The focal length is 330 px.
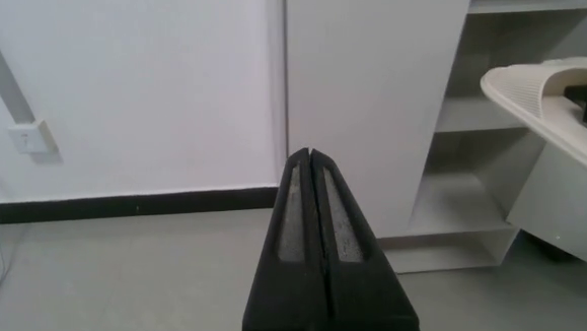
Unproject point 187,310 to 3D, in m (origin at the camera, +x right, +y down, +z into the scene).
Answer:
(-0.222, 0.302, 0.678)

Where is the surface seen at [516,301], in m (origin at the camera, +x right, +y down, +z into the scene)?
(0.476, 0.290, 0.710)

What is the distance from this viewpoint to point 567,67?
1.105ft

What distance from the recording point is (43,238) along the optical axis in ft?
2.654

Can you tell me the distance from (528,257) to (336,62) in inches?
27.47

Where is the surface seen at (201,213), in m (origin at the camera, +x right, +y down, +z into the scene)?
(-0.242, 0.126, 0.860)

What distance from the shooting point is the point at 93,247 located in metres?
0.789

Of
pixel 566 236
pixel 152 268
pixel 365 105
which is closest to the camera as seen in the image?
pixel 365 105

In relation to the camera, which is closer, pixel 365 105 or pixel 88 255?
pixel 365 105

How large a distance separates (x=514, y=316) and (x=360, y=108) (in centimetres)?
56.4

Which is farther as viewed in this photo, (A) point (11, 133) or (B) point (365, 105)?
(A) point (11, 133)

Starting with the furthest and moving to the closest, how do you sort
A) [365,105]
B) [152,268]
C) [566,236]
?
[152,268], [566,236], [365,105]

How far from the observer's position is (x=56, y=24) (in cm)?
63.0

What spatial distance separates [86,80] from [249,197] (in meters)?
0.451

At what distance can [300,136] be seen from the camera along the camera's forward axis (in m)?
0.508

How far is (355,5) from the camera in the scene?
41.7 centimetres

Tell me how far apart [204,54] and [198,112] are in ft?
0.422

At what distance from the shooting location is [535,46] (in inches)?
24.21

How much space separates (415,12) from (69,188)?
0.853 meters

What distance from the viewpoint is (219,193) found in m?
0.848

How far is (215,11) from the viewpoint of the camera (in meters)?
0.647

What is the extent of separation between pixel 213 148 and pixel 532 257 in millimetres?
799

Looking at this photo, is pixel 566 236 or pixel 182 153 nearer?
pixel 566 236
